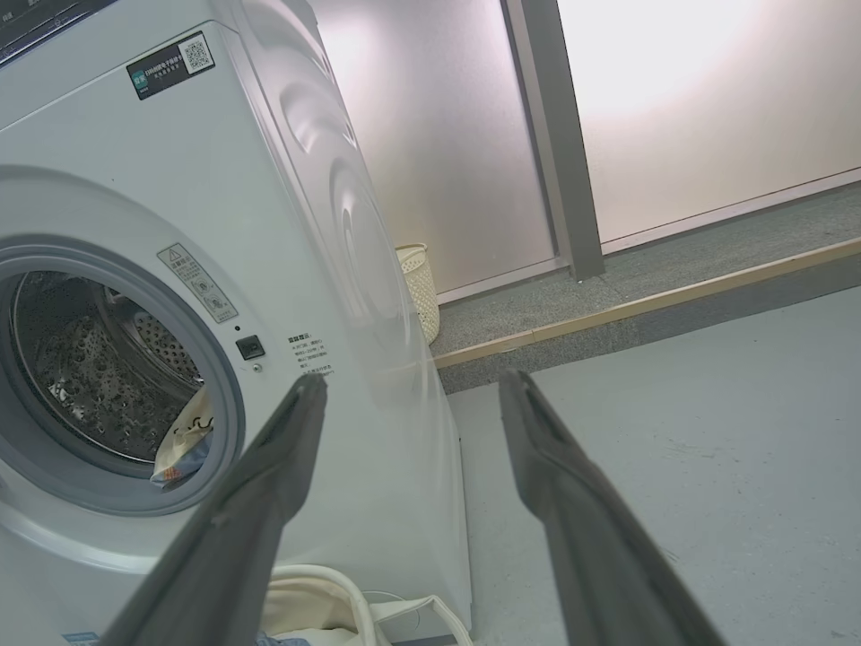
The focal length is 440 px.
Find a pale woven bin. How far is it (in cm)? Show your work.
Position in the image: (413, 252)
Opposite edges: (410, 244), (434, 339)
Size in the image = sqrt((434 - 410)^2 + (339 - 244)^2) = 98 px
Real size: about 26.2 cm
Depth = focal length * real size / size in the image = 440 * 26.2 / 98 = 117.6 cm
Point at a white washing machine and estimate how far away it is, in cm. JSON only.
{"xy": [117, 252], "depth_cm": 40.9}
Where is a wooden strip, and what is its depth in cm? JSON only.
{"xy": [569, 326], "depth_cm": 109.4}
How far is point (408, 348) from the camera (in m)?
0.681
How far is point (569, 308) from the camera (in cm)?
115.3
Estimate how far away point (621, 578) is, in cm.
6.6
